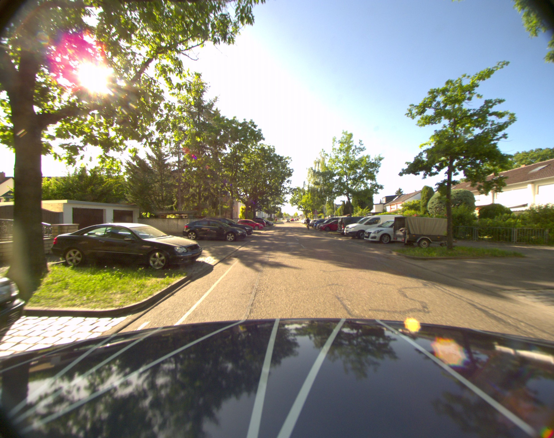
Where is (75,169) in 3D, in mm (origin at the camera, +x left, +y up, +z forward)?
(5223, 1325, 5023)

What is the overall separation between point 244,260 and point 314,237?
374 inches

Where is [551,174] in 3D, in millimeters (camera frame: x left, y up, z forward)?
(-26404, 4462, 18803)

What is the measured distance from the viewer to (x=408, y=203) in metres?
35.5

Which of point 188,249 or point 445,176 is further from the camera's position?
point 445,176

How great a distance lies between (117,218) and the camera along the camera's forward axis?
54.8 ft

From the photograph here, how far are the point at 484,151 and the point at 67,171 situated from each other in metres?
12.9

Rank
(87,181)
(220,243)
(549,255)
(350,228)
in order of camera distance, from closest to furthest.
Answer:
(549,255), (220,243), (350,228), (87,181)

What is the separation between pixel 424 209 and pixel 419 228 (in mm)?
21522

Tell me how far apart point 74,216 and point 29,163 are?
12438 millimetres

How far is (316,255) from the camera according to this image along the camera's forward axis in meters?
8.48

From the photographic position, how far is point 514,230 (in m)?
11.5

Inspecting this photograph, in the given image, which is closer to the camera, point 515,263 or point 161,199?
point 515,263

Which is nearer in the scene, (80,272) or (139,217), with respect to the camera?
(80,272)

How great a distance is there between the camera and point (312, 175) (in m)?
31.3

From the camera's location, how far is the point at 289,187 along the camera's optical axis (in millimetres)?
38213

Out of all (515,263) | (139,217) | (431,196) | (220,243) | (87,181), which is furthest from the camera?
(431,196)

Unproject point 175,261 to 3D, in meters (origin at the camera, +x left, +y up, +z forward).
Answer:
(3.49, -1.37, 6.62)

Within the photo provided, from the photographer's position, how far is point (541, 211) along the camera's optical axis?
1118cm

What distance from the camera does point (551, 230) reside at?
11225 millimetres

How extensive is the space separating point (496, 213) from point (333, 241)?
61.5 ft

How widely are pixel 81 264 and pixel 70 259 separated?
0.40 meters

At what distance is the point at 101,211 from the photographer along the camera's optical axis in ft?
50.1
